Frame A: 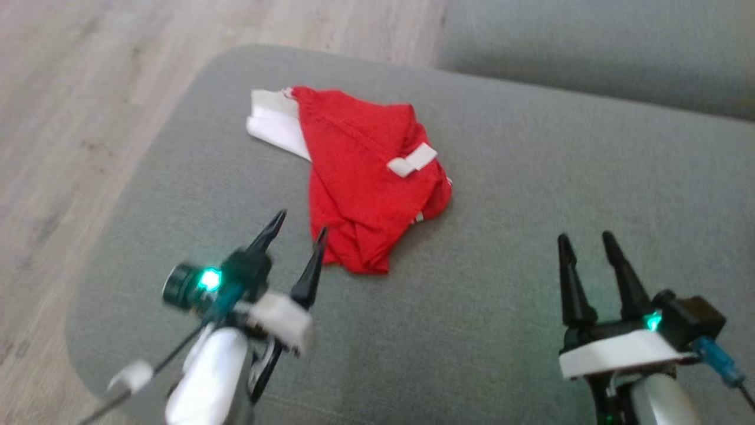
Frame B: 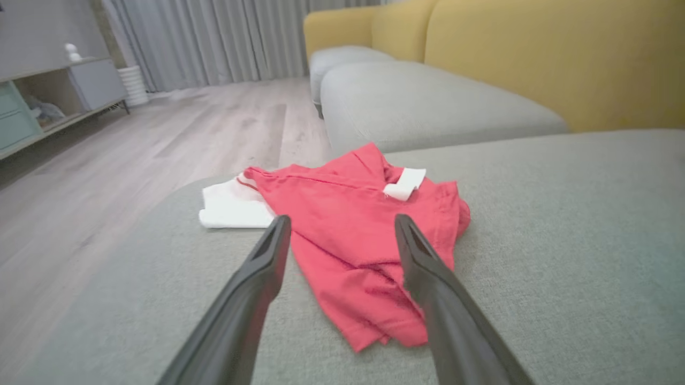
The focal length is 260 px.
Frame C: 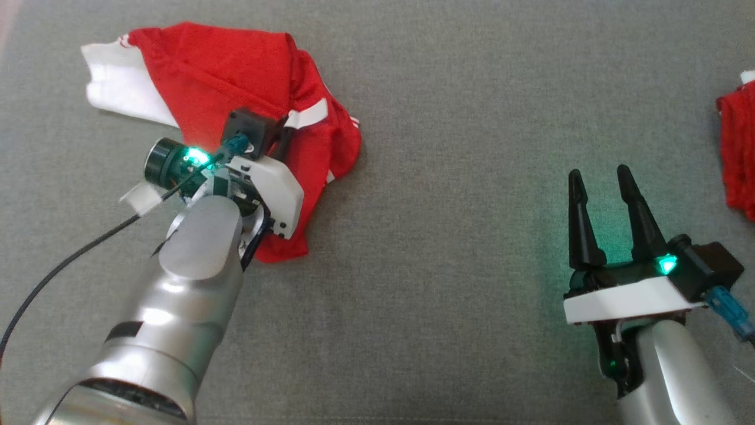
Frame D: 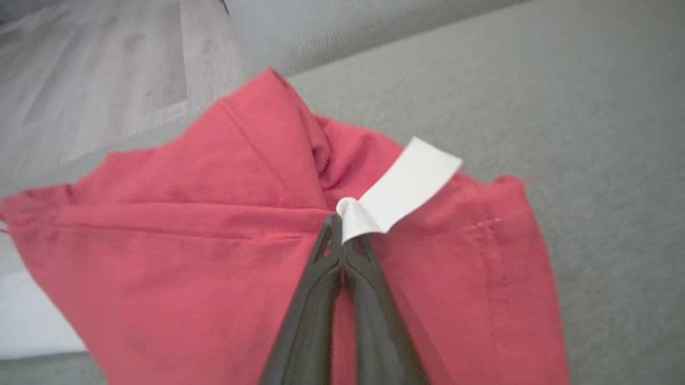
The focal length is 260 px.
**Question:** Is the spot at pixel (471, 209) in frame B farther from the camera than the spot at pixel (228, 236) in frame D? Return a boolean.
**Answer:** True

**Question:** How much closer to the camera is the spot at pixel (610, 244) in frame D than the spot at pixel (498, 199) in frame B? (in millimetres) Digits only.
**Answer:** 177

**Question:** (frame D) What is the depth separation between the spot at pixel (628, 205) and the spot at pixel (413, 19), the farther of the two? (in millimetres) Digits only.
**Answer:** 261

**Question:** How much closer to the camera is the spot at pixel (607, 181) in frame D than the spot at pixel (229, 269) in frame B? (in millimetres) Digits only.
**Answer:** 117

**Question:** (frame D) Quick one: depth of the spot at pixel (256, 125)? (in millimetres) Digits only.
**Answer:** 128

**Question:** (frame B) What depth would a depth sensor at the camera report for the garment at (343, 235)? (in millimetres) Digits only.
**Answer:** 235

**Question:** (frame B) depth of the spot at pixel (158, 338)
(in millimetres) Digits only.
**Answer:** 206

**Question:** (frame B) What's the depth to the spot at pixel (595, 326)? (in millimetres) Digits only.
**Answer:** 182

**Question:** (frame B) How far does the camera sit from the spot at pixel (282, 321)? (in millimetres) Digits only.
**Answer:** 204

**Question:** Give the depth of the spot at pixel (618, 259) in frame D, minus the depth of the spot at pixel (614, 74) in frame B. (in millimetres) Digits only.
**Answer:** -456

